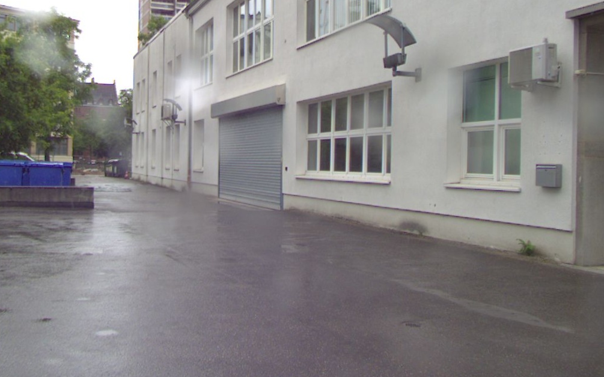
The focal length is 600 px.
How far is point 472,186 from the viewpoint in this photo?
1134cm

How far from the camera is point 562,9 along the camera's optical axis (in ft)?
31.4

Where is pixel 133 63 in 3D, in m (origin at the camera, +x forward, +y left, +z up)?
(42.17, 12.33, 8.81)

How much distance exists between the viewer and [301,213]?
16.4 m

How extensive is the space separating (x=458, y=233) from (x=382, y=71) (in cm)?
400

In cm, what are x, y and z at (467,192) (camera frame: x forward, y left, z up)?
(1146, -287, -5)

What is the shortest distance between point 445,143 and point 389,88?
270 centimetres

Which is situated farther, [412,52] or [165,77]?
[165,77]

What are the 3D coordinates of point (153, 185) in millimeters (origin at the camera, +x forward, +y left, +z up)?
(32490, 8258, 136)

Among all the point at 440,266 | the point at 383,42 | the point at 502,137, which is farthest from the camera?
the point at 383,42

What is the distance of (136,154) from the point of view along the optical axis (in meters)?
41.3

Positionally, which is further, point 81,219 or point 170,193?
point 170,193

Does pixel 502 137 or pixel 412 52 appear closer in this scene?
pixel 502 137

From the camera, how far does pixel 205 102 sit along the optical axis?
2602cm

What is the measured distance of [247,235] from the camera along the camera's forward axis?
38.3 feet

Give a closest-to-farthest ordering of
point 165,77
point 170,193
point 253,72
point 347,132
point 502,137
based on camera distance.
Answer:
point 502,137
point 347,132
point 253,72
point 170,193
point 165,77

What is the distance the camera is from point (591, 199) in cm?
941

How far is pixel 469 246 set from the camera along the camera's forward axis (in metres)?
10.9

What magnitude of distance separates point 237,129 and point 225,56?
3.19m

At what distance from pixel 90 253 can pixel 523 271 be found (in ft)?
20.7

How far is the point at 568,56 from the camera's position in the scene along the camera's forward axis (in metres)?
9.51

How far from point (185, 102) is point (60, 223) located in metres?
16.5

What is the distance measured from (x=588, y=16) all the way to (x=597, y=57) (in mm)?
583
